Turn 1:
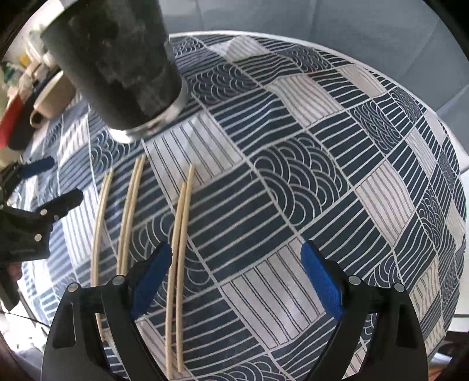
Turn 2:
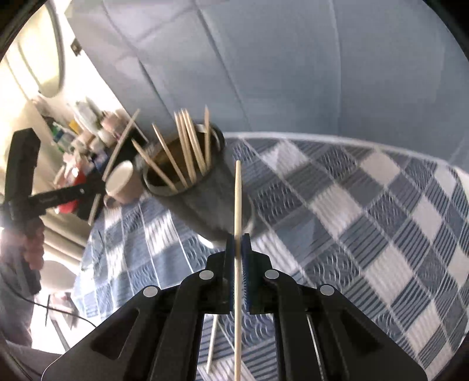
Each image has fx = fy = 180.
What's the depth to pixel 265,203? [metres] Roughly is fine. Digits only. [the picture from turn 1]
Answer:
0.14
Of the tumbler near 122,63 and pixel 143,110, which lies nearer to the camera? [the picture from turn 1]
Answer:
tumbler near 122,63
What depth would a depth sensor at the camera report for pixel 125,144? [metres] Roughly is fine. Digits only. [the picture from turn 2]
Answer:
0.51
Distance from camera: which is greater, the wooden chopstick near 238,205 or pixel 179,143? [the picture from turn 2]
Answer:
pixel 179,143
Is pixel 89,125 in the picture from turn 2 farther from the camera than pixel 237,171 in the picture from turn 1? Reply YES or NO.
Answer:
YES
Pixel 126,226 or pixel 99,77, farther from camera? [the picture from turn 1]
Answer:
pixel 126,226
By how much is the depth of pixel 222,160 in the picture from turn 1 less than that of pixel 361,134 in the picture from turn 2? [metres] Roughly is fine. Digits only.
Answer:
0.14
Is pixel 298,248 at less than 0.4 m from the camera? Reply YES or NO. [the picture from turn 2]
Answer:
YES
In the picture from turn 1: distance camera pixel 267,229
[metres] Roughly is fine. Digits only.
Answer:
0.14
